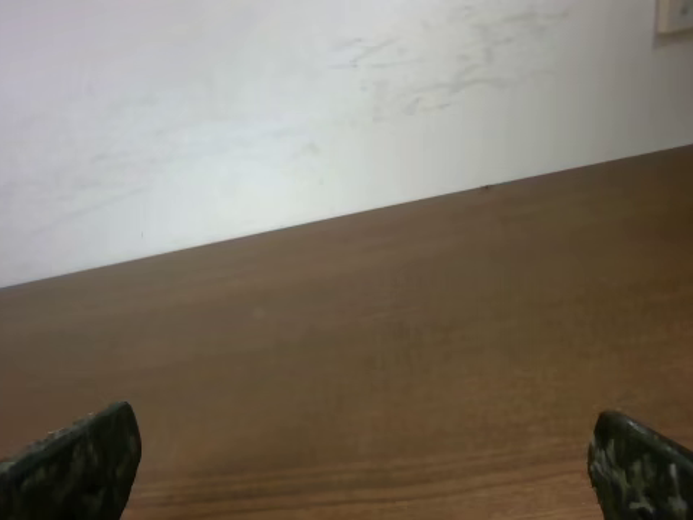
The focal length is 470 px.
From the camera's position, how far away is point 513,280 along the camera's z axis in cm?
41.8

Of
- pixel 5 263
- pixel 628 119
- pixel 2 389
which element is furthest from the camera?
pixel 5 263

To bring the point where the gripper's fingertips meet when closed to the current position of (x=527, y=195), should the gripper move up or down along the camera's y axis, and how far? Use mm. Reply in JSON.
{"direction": "up", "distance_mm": 112}

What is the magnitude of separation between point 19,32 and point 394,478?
2.027ft

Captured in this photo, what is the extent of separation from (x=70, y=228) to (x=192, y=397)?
407mm

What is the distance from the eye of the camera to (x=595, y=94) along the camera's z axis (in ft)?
1.796

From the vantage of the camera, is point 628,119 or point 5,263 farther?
point 5,263

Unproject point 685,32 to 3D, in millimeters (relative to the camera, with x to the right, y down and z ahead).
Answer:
(386, -259, 509)

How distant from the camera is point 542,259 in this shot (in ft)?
1.431

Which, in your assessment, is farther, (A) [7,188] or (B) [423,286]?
(A) [7,188]

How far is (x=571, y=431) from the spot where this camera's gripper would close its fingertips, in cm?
23.2

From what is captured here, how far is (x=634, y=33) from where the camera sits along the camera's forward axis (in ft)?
1.682

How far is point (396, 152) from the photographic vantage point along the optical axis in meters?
0.593

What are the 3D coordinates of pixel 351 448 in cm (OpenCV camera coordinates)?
(0.4, 12.3, 30.5)

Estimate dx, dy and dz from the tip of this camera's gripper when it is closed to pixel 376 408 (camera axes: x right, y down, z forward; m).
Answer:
(0.017, 0.070, 0.234)

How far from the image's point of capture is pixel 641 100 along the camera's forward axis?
54.8cm

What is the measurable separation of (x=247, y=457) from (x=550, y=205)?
0.411m

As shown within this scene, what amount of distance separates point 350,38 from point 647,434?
1.761 feet

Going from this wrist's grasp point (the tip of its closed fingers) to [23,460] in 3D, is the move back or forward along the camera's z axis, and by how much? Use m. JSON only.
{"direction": "back", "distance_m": 0.025}

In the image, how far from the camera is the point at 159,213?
2.120 feet

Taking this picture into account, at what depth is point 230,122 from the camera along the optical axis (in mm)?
583

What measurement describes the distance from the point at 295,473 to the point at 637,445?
259 mm

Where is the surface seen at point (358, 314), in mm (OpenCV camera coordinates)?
(12, 50, 432)

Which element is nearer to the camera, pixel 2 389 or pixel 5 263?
pixel 2 389

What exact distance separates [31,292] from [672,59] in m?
0.879

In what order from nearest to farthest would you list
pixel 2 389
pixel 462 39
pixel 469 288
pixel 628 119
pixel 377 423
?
pixel 377 423 < pixel 469 288 < pixel 2 389 < pixel 462 39 < pixel 628 119

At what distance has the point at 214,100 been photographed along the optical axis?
0.572 metres
